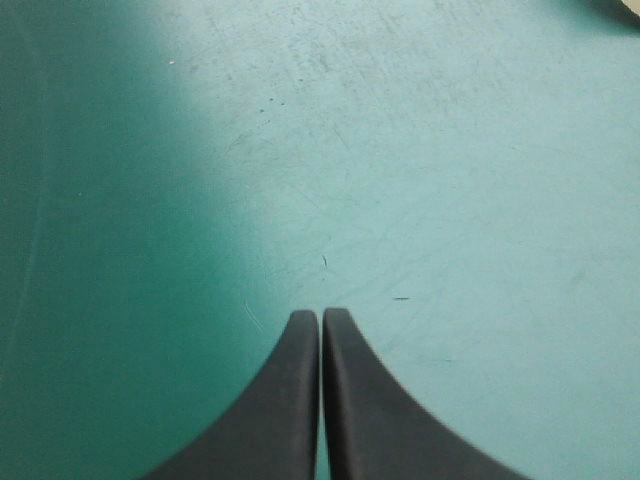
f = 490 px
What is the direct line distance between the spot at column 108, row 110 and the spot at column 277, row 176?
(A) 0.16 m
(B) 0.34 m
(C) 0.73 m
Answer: A
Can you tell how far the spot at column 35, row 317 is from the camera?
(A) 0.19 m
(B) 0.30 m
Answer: B
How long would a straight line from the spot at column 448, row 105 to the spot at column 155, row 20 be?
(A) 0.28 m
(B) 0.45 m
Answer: A
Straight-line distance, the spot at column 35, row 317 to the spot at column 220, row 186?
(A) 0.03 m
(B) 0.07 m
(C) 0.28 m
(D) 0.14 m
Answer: D
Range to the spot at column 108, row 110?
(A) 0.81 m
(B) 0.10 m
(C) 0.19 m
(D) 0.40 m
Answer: D
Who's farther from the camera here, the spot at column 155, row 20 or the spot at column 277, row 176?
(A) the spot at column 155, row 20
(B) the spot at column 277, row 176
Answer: A
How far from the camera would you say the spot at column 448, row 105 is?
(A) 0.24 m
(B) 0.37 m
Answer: B
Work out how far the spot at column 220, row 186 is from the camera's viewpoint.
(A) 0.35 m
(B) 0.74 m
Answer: A
